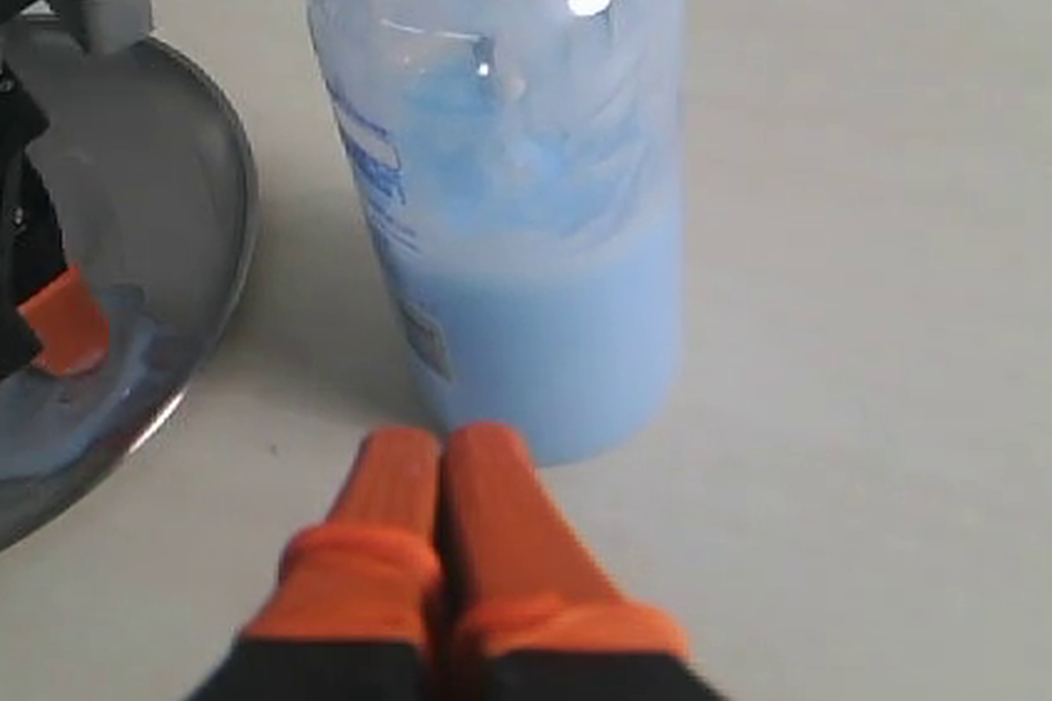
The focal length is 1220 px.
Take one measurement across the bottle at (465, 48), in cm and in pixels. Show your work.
Actual size ≈ 8.3 cm
Edges: (314, 48), (682, 48)
Apparent size = 682 - 314 = 368 px
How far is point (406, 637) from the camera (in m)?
0.081
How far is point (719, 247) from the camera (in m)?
0.425
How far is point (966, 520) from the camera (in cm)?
35.3
